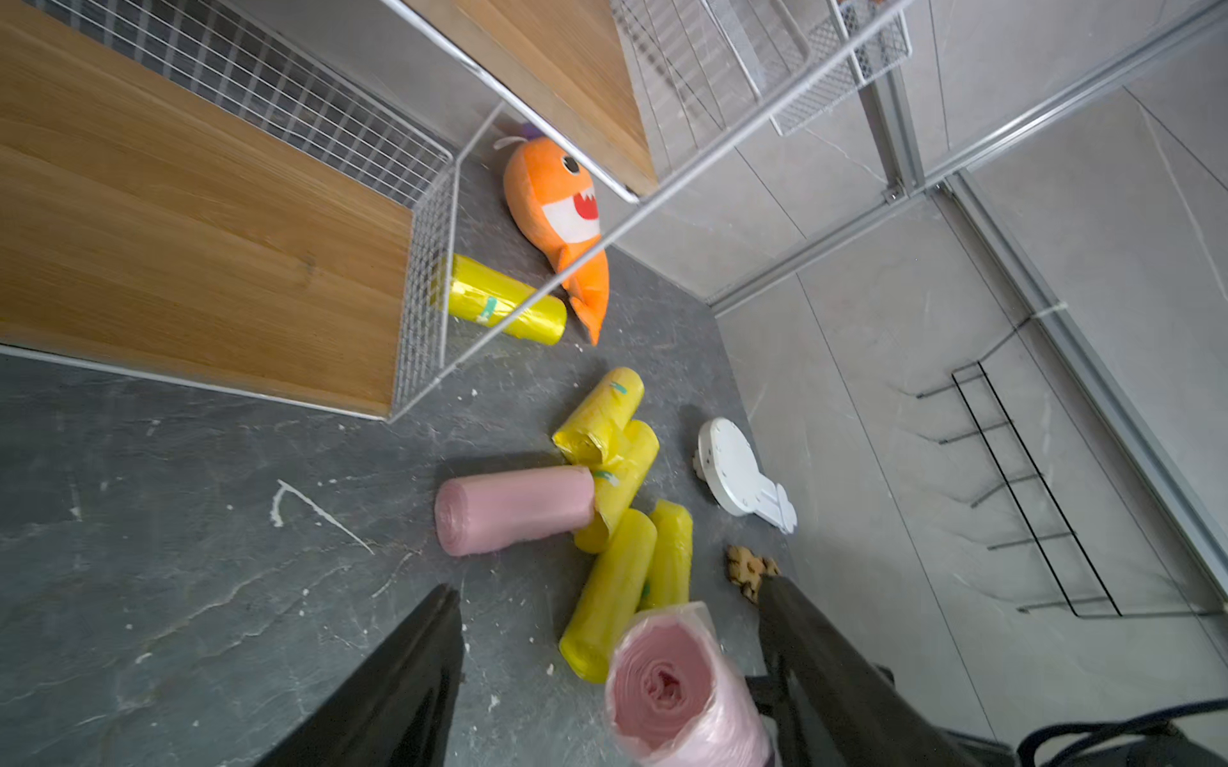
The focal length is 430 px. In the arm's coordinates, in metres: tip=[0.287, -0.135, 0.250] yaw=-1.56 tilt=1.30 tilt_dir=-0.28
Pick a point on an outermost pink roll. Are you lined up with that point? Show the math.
Outermost pink roll: pixel (492, 509)
Spot straight below the gripper: (279, 695)
Error right in the picture ≈ 0.076 m
Error up in the picture ≈ 0.102 m
Picture right, in the arm's axes = (cos(yaw), sin(yaw)) = (cos(-1.56), sin(-1.56)) = (0.011, -1.000)
Picture up, in the arm's axes = (-sin(yaw), cos(yaw)) = (1.000, 0.011)
Move = error right × picture right + error up × picture up = 0.076 × (0.011, -1.000) + 0.102 × (1.000, 0.011) = (0.103, -0.075) m
Target = tip + move = (0.287, -0.135) + (0.103, -0.075) = (0.390, -0.210) m
Distance to move = √(0.103² + (-0.075)²) = 0.127 m
Lined up (within 0.02 m)? 0.127 ≥ 0.02, so no
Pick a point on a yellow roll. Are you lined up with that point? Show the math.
Yellow roll: pixel (607, 603)
Spot straight below the gripper: (279, 695)
Error right in the picture ≈ 0.198 m
Error up in the picture ≈ 0.067 m
Picture right, in the arm's axes = (cos(yaw), sin(yaw)) = (cos(-1.56), sin(-1.56)) = (0.011, -1.000)
Picture up, in the arm's axes = (-sin(yaw), cos(yaw)) = (1.000, 0.011)
Move = error right × picture right + error up × picture up = 0.198 × (0.011, -1.000) + 0.067 × (1.000, 0.011) = (0.069, -0.197) m
Target = tip + move = (0.287, -0.135) + (0.069, -0.197) = (0.356, -0.332) m
Distance to move = √(0.069² + (-0.197)²) = 0.209 m
Lined up (within 0.02 m)? 0.209 ≥ 0.02, so no
